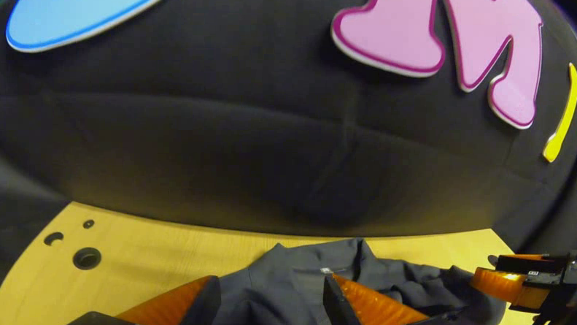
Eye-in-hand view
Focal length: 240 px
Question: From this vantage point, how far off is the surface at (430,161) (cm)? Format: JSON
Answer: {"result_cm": 26}

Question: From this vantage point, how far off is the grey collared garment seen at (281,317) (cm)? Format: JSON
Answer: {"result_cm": 23}

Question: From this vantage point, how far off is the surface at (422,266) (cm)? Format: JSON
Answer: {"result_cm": 34}

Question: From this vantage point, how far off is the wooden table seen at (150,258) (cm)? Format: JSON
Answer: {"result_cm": 28}

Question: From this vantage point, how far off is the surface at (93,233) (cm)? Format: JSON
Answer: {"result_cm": 28}

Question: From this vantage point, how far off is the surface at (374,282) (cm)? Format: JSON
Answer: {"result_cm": 31}

